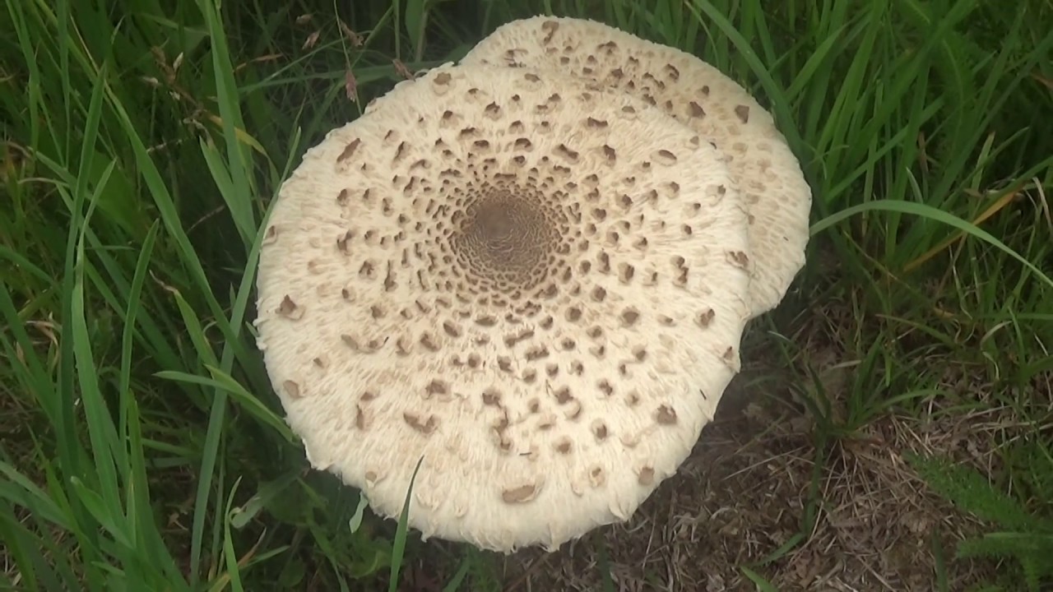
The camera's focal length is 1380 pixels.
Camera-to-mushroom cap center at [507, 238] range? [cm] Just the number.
49.1

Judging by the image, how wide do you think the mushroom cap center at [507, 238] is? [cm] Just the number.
3.9

